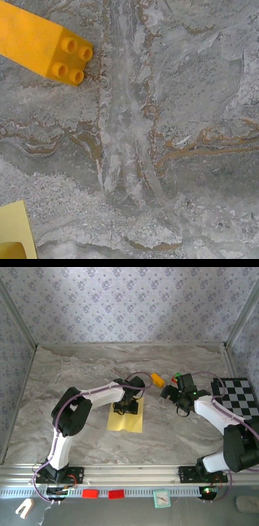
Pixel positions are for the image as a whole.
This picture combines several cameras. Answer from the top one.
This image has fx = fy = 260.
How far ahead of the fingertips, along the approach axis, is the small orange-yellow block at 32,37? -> ~10.7 centimeters
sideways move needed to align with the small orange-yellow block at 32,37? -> left: 7.6 centimeters
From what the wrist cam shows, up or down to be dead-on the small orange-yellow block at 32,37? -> up
